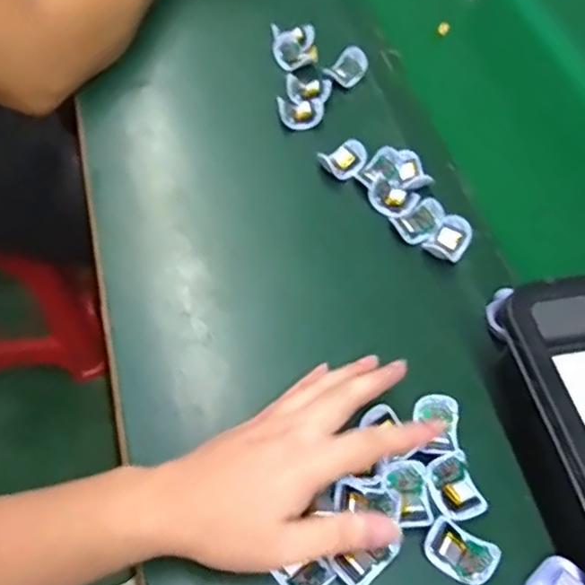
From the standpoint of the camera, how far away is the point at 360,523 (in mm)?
359

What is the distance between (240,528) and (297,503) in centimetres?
3.7

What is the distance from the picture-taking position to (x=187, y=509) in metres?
0.342

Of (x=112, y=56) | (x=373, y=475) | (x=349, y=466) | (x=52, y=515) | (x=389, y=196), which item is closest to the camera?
(x=52, y=515)

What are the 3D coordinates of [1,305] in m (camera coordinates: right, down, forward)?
(-0.619, 0.031, 1.300)

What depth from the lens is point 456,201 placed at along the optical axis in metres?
0.576

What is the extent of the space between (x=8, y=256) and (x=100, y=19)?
0.480m

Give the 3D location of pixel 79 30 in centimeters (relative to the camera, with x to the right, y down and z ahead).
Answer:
(-20.1, -24.4, 59.9)

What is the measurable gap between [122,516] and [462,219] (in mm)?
367

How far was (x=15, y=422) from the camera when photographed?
3.779 feet

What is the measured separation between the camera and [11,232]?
0.947m

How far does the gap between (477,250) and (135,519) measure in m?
0.355

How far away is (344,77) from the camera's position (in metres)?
0.657

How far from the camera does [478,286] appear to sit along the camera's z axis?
0.522m

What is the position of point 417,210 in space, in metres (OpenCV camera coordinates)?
(0.107, -0.069, 0.556)

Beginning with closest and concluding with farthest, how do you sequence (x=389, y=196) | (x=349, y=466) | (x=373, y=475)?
(x=349, y=466), (x=373, y=475), (x=389, y=196)

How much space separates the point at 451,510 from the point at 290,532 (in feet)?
0.403

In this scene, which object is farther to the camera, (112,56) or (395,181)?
(112,56)

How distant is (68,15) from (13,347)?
72.1 cm

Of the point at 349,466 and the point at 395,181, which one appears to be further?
the point at 395,181

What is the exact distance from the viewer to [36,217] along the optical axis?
0.937 meters

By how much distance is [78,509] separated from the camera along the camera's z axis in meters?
0.337

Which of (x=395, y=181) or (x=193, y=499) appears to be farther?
(x=395, y=181)
